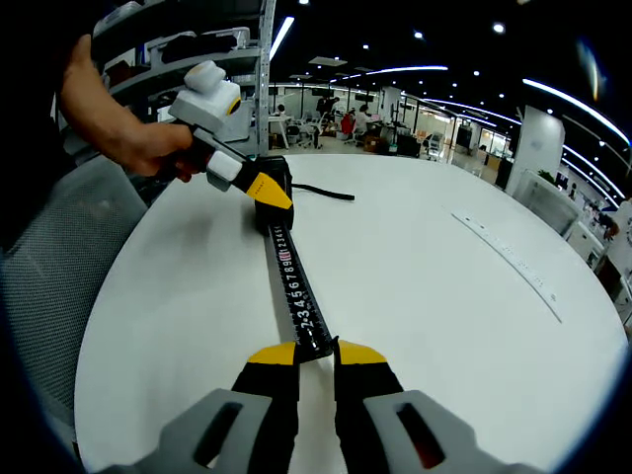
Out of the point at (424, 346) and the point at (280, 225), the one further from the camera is the point at (280, 225).
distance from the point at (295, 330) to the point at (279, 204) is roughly 135 mm
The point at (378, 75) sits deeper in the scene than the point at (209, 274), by 4383 mm.
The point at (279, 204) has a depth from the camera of 217 mm.
